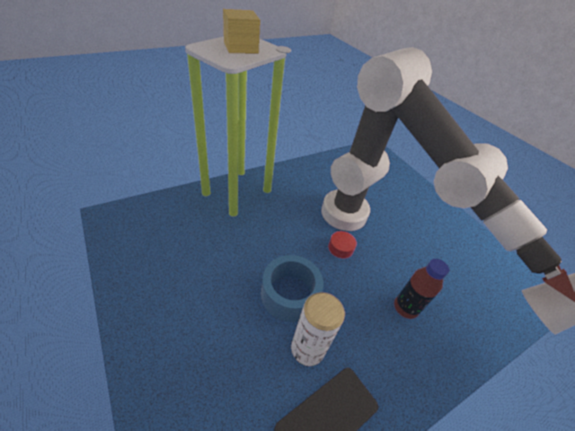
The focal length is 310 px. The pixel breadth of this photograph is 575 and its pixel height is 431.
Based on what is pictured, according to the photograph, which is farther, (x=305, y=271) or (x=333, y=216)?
(x=333, y=216)

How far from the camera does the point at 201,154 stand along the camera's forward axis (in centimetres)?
62.6

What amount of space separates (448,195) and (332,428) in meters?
0.385

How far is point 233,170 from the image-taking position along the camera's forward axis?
0.583m

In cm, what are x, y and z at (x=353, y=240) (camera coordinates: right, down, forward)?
(13.4, 5.0, 63.3)

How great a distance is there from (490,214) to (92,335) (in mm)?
1351

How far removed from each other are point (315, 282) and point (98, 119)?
2277 millimetres

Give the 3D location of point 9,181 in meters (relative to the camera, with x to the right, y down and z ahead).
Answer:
(-1.495, -0.181, 1.680)

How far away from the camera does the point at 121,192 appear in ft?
5.648

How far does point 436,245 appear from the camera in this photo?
0.684 metres

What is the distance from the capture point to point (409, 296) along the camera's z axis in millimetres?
521

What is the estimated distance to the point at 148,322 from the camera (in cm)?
49.5

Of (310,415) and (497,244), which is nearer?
(310,415)

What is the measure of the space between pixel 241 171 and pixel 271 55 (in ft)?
1.030

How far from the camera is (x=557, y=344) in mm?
1392

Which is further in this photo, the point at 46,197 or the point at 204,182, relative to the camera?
the point at 46,197

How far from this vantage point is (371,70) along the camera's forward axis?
18.38 inches
